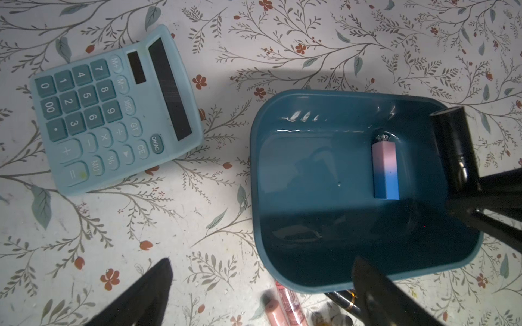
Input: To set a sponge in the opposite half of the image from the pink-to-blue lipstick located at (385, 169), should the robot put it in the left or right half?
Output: left
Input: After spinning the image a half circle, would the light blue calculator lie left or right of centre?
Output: right
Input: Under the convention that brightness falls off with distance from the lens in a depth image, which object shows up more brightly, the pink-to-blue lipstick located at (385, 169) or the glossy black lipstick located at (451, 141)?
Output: the glossy black lipstick
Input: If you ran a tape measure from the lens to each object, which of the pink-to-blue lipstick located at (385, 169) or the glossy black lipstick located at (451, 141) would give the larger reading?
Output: the pink-to-blue lipstick
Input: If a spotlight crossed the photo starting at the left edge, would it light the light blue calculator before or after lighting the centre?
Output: before
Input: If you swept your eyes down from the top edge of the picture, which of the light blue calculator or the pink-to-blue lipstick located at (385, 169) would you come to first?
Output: the light blue calculator
